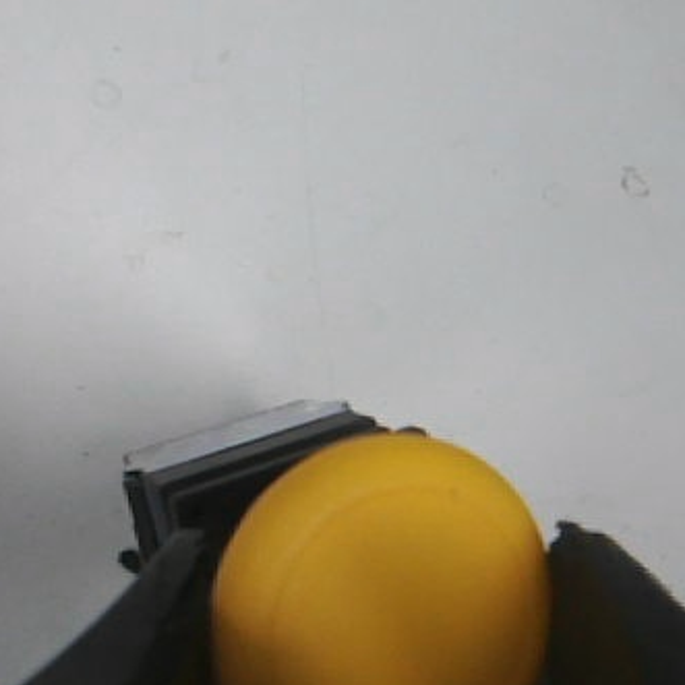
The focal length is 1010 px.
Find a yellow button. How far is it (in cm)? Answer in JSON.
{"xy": [379, 601], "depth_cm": 10.7}
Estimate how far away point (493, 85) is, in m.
0.238
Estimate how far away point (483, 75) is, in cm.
23.6
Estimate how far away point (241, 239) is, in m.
0.214
